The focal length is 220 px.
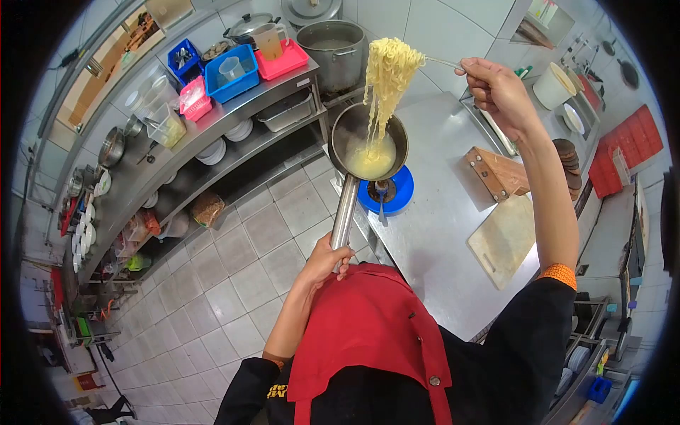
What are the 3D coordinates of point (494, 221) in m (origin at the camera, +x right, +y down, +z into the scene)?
(0.508, 0.000, 0.614)

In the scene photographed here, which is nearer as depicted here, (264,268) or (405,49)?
(405,49)

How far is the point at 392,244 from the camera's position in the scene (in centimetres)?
61.3

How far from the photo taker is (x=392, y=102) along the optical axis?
319mm

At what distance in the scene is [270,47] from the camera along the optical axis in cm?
67.6

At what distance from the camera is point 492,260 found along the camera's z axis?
0.59 m

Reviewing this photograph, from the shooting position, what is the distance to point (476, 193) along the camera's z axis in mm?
641

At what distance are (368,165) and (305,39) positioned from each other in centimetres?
98.6

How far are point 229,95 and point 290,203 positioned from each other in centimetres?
91.8

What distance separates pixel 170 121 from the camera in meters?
0.66

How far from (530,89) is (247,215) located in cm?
220.5

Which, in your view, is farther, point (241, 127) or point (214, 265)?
point (214, 265)

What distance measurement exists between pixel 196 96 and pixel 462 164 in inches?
43.41

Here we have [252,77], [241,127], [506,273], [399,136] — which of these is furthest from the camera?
[241,127]

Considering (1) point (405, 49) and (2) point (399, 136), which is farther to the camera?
(2) point (399, 136)

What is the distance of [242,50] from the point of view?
683 mm

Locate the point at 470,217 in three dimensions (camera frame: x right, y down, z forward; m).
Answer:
(0.405, -0.010, 0.623)

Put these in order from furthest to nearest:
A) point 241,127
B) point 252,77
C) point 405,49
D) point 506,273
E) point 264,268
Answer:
1. point 264,268
2. point 241,127
3. point 252,77
4. point 506,273
5. point 405,49

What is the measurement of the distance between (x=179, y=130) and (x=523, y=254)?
4.784ft

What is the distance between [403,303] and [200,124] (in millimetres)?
1014

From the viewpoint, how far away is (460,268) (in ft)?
1.95

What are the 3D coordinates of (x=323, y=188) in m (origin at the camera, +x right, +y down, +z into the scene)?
(-0.154, -0.231, 1.545)

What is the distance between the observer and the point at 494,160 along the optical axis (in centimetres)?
57.4
